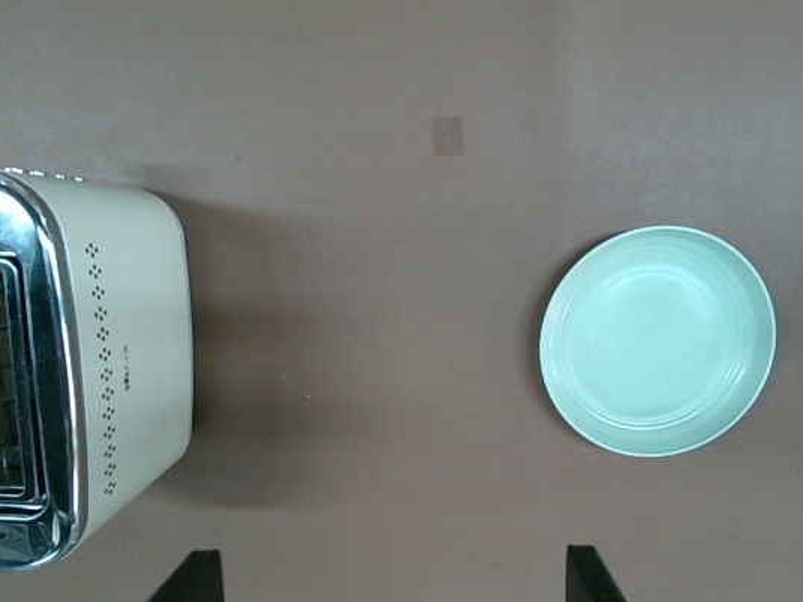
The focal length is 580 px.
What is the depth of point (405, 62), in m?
0.47
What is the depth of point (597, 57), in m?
0.47
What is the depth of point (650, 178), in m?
0.48
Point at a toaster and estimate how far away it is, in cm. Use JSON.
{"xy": [56, 366], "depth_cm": 33.3}
